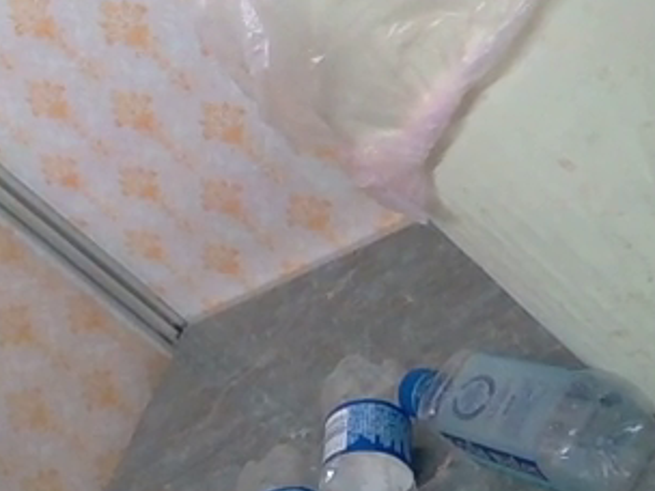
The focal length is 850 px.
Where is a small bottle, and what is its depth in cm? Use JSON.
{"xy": [572, 431], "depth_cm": 39.9}
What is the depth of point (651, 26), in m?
0.253
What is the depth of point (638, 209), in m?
0.303
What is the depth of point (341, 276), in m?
0.788
